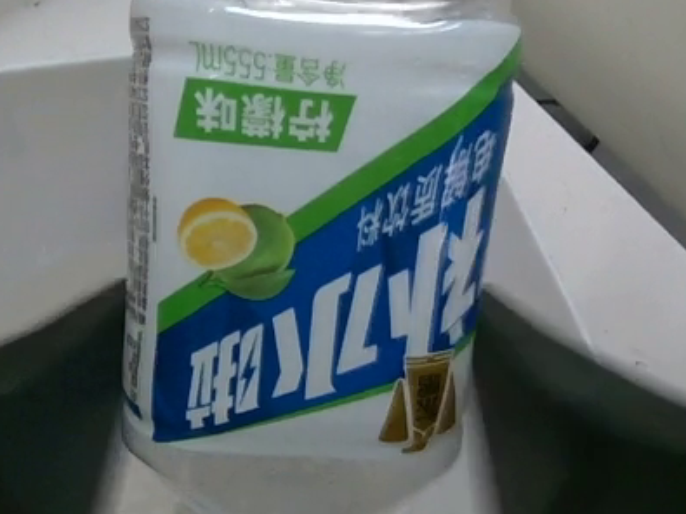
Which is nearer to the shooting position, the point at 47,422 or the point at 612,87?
the point at 47,422

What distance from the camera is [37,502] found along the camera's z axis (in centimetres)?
9.0

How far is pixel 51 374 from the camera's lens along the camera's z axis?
9.3 centimetres

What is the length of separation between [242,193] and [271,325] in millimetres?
20

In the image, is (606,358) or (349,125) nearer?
(349,125)

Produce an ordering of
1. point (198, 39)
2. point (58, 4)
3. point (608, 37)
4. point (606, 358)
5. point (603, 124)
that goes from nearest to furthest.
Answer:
point (198, 39)
point (58, 4)
point (606, 358)
point (608, 37)
point (603, 124)

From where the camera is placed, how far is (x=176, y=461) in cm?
10.7

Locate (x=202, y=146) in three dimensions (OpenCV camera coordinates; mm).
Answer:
(-20, -15, 94)

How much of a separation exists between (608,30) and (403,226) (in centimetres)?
64.3

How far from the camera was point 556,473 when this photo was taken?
8.2 centimetres

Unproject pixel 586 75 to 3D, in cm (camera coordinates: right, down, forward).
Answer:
(25.1, -18.8, 69.9)

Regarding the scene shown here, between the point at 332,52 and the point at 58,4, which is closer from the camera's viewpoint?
the point at 332,52

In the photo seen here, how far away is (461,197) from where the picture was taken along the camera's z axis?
0.329 ft

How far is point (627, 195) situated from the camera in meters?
0.681

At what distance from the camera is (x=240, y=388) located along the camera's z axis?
4.04 inches

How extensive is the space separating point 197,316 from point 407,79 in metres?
0.046

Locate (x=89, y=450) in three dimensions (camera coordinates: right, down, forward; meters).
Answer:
(-0.041, 0.031, 0.109)

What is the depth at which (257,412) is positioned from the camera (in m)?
0.104

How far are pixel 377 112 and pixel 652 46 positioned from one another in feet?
2.101

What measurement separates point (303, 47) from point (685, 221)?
72.1 cm

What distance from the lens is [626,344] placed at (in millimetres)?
608

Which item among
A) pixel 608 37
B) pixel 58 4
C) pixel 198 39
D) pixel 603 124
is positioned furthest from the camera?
pixel 603 124

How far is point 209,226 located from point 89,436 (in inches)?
1.63
